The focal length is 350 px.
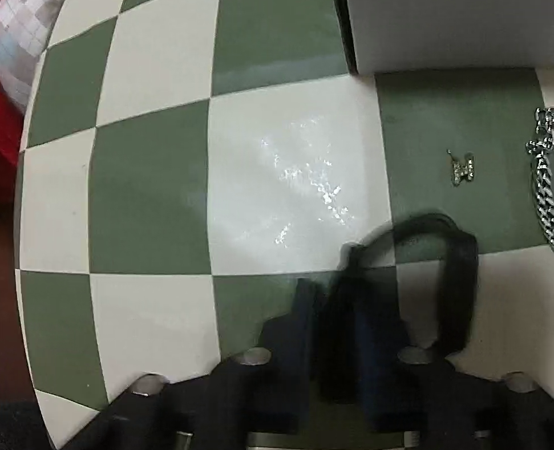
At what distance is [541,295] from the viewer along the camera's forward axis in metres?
0.108

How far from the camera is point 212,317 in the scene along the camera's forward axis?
0.146 m

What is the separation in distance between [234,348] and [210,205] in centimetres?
6.2

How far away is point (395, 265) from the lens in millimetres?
126

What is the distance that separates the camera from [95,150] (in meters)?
0.173

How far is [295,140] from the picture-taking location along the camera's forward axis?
14.1cm

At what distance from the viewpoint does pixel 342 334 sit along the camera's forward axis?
0.129 m

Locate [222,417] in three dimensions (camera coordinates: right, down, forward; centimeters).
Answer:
(-1.2, 3.9, 6.4)

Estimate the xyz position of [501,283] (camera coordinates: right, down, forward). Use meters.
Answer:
(0.085, 0.025, 0.114)

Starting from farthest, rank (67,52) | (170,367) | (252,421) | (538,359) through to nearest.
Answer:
(67,52) > (170,367) > (538,359) > (252,421)

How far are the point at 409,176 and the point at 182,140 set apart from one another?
0.102 m

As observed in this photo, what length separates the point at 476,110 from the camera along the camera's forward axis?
12.0 centimetres

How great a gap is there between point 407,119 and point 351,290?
0.071m

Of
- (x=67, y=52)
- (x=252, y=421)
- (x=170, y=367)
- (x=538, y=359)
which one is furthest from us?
(x=67, y=52)

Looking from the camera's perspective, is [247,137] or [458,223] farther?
[247,137]

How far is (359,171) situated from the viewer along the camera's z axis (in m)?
0.133

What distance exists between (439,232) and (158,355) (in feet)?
0.443

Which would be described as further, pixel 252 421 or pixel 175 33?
pixel 175 33

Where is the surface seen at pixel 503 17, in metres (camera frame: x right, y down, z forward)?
(0.075, -0.070, 0.084)

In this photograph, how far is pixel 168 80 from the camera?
0.163m

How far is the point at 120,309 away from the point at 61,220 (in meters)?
0.066

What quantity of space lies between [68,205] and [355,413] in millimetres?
181

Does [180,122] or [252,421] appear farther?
[180,122]
